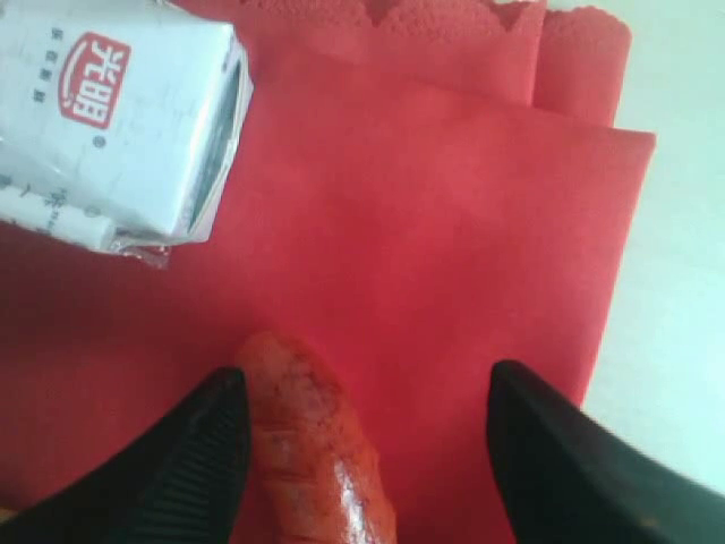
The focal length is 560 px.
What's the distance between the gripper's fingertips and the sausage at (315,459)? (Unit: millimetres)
approx. 21 mm
